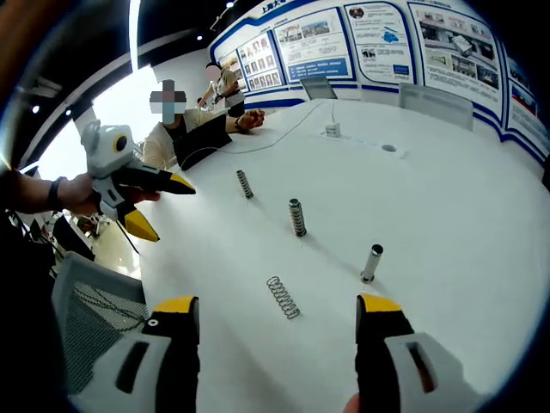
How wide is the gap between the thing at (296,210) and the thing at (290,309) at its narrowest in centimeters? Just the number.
7
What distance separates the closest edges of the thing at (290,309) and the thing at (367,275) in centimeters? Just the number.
8
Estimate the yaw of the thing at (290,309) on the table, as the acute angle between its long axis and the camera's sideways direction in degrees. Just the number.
64
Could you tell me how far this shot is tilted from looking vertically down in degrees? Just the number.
51
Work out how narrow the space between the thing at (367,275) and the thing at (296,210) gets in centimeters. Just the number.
9
